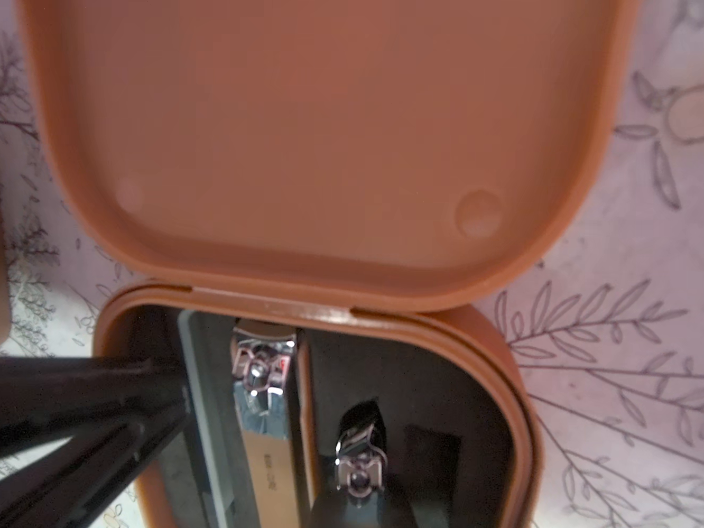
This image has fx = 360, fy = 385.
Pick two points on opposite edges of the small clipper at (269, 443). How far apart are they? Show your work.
True span ≈ 1.6 cm
Edge pixels: (244, 445), (300, 441)
Apparent span = √((300 - 244)² + (445 - 441)²) = 56 px
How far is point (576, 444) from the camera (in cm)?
8.5
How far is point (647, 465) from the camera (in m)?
0.082
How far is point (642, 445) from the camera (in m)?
0.080
